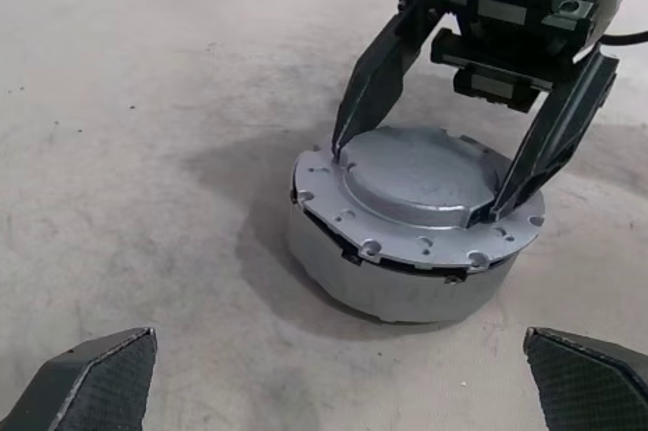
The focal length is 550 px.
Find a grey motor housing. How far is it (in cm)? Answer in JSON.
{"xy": [384, 231], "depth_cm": 19.2}
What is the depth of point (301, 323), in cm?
20.1
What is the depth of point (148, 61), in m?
0.317
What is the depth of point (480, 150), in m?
0.228
